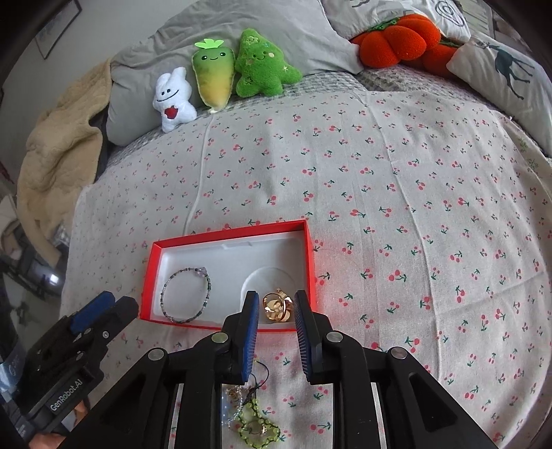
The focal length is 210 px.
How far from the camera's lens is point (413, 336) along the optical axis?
154 mm

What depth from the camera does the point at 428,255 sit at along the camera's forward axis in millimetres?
183

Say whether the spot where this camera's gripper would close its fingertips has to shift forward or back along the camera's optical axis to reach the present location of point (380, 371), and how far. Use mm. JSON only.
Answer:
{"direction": "back", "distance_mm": 68}

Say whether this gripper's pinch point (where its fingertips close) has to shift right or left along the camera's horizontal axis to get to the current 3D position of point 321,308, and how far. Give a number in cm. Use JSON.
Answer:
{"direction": "right", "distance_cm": 4.2}

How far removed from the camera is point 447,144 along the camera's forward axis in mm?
226

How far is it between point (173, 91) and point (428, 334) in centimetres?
69.2

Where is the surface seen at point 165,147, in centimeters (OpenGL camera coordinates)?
(-23.2, 19.9, -36.7)

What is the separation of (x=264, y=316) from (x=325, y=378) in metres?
0.107

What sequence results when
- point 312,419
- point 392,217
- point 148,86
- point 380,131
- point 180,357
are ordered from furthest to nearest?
point 148,86
point 380,131
point 392,217
point 312,419
point 180,357

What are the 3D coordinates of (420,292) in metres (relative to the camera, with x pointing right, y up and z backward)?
(0.142, -0.049, -0.172)

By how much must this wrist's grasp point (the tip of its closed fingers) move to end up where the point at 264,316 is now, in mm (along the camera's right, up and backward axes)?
(-11, -23, -36)

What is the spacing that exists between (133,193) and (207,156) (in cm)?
19.2

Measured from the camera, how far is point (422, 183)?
230 mm

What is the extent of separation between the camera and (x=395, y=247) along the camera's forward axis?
200 mm

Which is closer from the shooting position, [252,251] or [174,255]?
[252,251]

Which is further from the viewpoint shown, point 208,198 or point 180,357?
point 208,198

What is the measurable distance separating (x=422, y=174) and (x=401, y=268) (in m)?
0.151

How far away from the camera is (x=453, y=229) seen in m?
0.187

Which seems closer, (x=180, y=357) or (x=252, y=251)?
(x=180, y=357)

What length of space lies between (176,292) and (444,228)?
12.28 inches

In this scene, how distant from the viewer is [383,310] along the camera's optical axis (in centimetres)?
17.8

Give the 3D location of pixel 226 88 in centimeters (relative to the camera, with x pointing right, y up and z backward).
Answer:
(-12.8, 39.3, -42.5)

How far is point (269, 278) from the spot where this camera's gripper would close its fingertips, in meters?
0.063

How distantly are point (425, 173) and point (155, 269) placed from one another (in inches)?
14.62

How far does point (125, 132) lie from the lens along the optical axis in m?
0.542

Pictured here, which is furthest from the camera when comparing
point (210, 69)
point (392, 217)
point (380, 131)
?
point (210, 69)

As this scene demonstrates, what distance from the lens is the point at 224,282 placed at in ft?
0.656
